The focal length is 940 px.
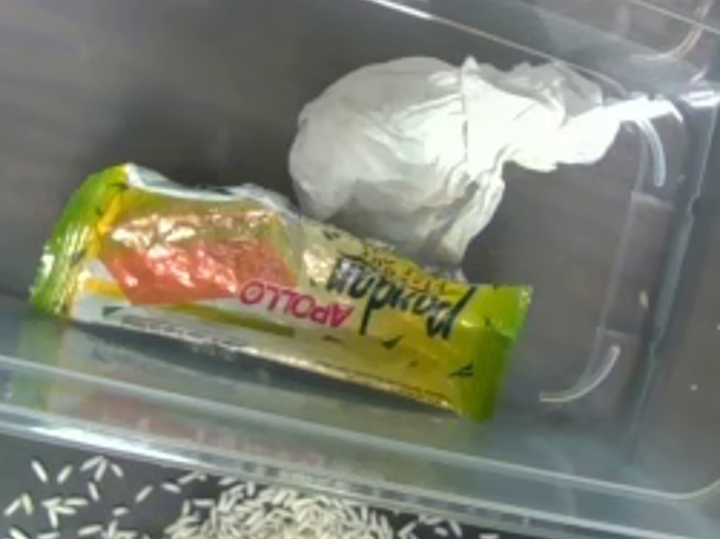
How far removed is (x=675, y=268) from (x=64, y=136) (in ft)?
0.65

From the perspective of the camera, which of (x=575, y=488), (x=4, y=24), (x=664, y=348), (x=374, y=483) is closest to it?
(x=374, y=483)

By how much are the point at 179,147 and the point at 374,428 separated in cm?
10.1

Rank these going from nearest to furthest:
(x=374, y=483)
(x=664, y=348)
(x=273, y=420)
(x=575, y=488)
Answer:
1. (x=374, y=483)
2. (x=575, y=488)
3. (x=273, y=420)
4. (x=664, y=348)

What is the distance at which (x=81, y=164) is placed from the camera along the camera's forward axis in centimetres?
27.7

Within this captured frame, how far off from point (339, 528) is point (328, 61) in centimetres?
14.6

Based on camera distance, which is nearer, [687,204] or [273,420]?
[273,420]

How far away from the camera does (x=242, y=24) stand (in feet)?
0.92

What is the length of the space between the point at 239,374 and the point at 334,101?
0.08 metres

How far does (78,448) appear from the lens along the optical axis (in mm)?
282

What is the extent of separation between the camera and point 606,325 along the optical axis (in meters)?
0.31

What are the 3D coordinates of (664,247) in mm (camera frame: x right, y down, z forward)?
(102, -7, 309)

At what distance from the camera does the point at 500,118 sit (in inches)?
10.32

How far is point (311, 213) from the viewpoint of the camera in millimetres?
265

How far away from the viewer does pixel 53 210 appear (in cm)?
27.6

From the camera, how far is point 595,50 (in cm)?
29.2

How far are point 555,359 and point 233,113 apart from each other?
13.0cm

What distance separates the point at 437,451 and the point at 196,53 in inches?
5.36

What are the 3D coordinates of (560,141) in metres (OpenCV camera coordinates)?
(0.058, -0.037, 0.267)

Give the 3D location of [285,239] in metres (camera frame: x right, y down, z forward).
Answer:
(-0.020, -0.008, 0.259)

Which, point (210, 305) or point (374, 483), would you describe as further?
point (210, 305)

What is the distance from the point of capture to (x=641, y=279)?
0.31 metres

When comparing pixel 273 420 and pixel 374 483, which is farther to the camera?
pixel 273 420
